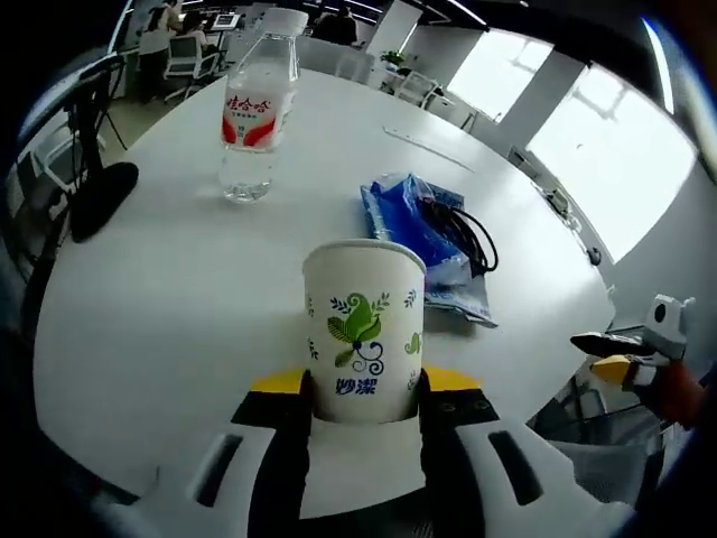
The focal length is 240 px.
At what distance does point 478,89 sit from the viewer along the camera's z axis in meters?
2.775

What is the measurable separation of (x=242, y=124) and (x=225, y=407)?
0.624 ft

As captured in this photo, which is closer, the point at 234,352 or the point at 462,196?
the point at 234,352

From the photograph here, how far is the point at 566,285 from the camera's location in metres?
0.465

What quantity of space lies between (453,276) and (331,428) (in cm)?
16.6

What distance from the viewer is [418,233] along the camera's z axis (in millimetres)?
223

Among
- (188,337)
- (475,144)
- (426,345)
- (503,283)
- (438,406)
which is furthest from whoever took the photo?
(475,144)

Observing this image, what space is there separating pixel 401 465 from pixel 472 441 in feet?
0.367

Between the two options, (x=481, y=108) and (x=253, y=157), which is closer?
(x=253, y=157)

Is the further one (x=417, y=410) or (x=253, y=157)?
(x=253, y=157)

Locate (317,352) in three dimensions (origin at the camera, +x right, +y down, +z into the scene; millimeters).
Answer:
(-21, 38, 99)

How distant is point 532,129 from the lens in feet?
6.689

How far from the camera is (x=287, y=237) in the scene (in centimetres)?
20.0

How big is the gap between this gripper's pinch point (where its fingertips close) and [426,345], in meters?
0.090

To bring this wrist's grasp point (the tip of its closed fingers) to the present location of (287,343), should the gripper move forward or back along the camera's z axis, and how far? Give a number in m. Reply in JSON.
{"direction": "forward", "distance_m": 0.025}

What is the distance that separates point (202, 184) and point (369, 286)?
21.5 cm

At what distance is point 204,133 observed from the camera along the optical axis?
0.237 m

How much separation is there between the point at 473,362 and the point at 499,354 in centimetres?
4.8

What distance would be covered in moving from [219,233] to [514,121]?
3.571 meters

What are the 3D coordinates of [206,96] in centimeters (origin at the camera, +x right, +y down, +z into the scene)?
(-32.6, -35.0, 30.6)

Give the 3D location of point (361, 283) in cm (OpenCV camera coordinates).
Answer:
(-0.2, 0.7, 9.9)

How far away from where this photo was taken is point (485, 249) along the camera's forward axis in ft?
1.113

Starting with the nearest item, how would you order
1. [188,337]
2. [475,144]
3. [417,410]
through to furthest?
[417,410]
[188,337]
[475,144]

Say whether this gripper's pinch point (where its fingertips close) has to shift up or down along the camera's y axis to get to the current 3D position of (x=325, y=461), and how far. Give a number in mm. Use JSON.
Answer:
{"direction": "down", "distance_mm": 71}

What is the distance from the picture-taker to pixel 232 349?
130mm

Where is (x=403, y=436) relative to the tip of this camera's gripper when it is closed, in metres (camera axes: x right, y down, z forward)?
(0.030, 0.072, 0.014)

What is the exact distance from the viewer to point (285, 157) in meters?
0.268
